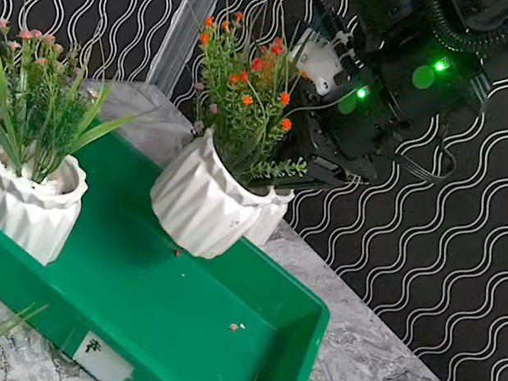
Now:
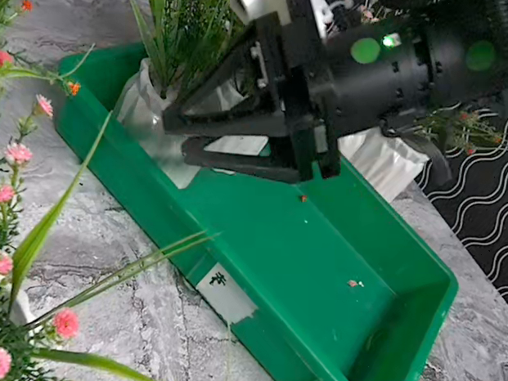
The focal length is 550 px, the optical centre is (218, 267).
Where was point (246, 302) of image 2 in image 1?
[123, 364]
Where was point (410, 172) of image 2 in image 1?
[276, 215]
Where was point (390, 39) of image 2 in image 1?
moved
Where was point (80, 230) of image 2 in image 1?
out of view
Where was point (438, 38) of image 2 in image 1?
moved
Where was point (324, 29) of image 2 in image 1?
moved
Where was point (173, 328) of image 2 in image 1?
out of view
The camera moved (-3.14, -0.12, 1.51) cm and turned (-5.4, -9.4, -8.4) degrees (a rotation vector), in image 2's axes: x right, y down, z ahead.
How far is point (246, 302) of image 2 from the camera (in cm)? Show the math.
Match in image 1: (123, 364)
Lens distortion: small, but non-square pixels can throw off triangulation
Depth: about 42.8 cm
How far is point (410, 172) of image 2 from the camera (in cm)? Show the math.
Match in image 1: (276, 215)
Lens distortion: small, but non-square pixels can throw off triangulation
Depth: about 66.5 cm
